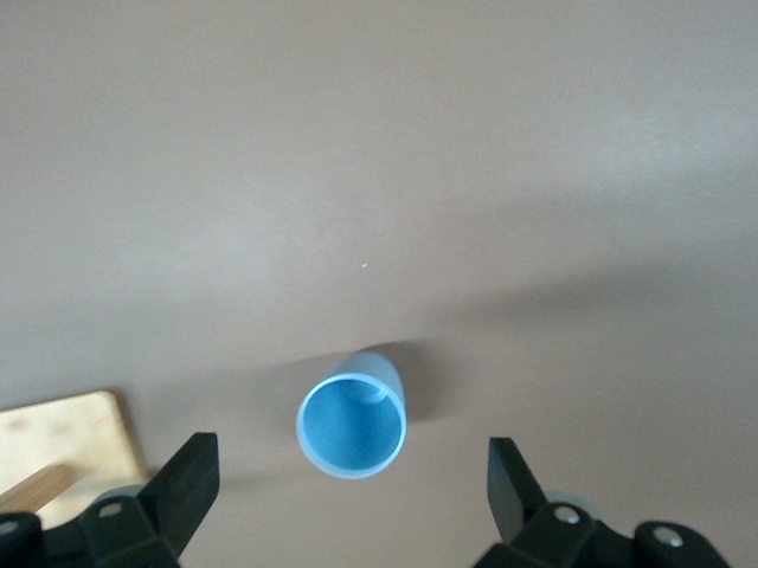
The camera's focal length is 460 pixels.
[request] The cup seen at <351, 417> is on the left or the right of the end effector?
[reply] Going by the photo, left.
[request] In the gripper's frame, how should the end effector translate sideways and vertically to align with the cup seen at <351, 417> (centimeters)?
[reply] Shift 1.8 cm left and 7.4 cm down.
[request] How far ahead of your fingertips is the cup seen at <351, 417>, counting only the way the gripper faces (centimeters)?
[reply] 24.1 cm from the fingertips.
